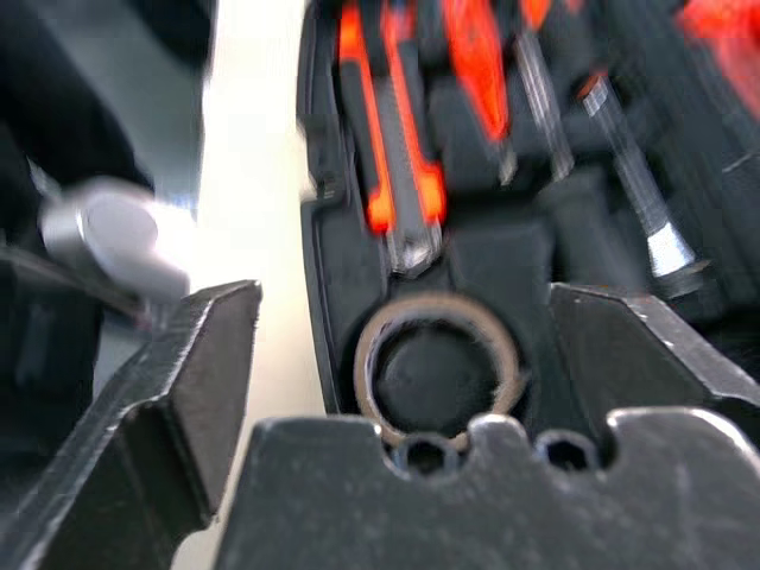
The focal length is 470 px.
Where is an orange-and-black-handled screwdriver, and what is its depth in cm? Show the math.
Location: (384, 97)
Endpoints: (357, 144), (426, 132)
Span in the image = √((426 - 357)² + (144 - 132)²) = 70 px
True span ≈ 2.7 cm
Depth = focal length × true span / span in the image = 470 × 2.7 / 70 = 18.1 cm
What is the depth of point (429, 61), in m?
0.189
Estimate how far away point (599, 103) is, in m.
0.164
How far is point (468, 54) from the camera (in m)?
0.183
